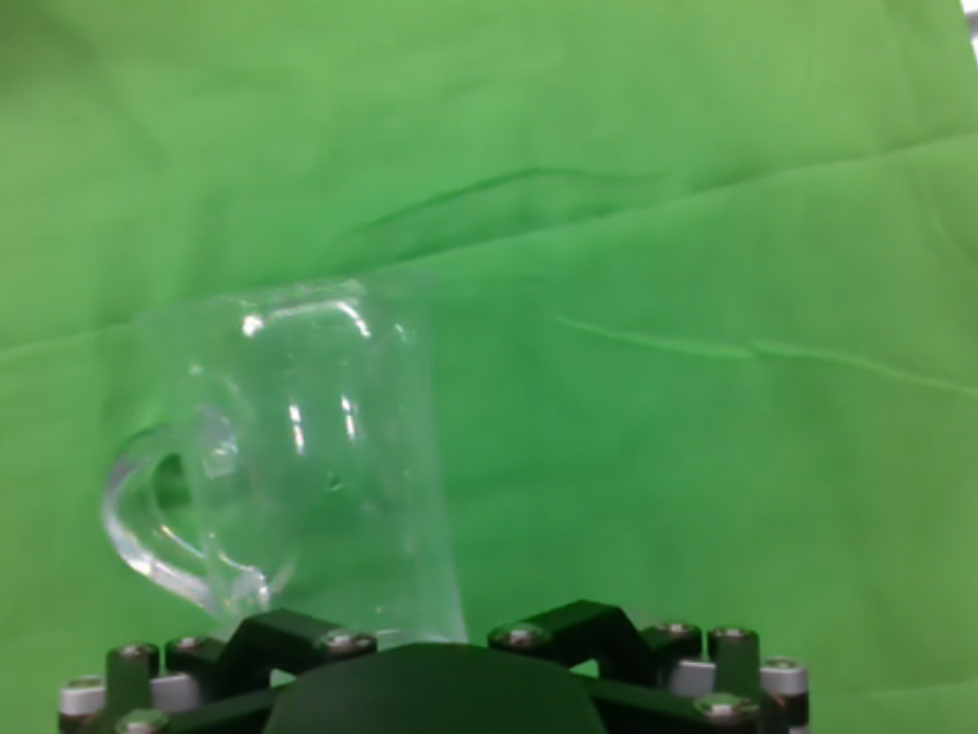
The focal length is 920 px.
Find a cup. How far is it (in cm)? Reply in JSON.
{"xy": [290, 363], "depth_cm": 31.5}
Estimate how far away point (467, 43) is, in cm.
31.8
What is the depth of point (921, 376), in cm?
30.6
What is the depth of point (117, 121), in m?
0.32
